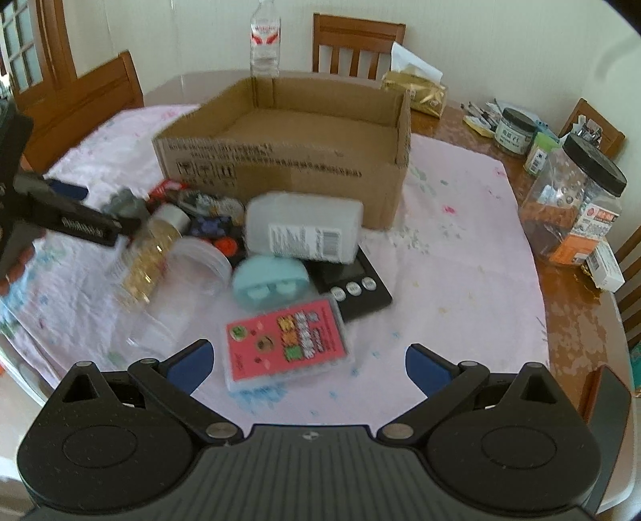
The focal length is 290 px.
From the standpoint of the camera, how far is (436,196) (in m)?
0.33

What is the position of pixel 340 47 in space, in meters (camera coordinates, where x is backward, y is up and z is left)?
(-0.984, 0.958, -0.125)

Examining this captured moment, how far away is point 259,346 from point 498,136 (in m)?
0.54

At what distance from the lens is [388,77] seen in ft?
1.59

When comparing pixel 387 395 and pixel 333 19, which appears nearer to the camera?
pixel 387 395

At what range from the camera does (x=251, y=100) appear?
0.42 m

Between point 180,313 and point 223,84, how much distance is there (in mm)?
597

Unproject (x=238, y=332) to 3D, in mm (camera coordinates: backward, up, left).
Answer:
(-205, -41, 51)

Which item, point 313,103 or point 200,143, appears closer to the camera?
point 200,143

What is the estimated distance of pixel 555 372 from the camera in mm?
195

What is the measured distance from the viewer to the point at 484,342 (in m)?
0.21

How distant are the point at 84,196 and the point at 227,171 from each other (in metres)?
0.17

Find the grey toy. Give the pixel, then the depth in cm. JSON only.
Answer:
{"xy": [124, 202], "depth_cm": 23.3}

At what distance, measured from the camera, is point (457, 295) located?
0.24 m

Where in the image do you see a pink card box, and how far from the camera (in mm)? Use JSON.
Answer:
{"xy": [287, 341], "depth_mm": 199}

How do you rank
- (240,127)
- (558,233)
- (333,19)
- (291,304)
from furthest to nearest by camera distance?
(333,19) → (240,127) → (558,233) → (291,304)

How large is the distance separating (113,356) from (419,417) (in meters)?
0.23

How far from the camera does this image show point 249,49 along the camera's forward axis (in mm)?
1103

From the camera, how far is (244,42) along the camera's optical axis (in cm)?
108.0
